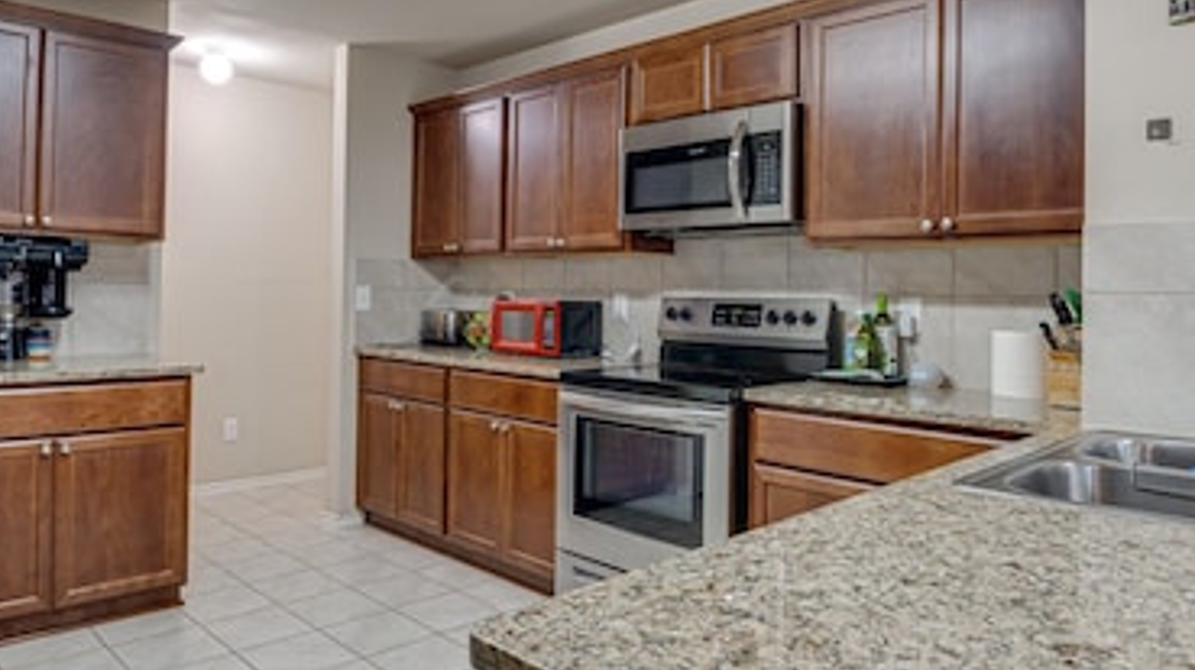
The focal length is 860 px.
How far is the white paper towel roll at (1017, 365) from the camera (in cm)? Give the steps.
Opposite edges: (1017, 329), (1017, 401)
Actual size ≈ 21.3 cm
Size in pixels = 401 - 329 = 72 px
Depth = focal length * actual size / size in pixels = 860 * 21.3 / 72 = 254.4 cm
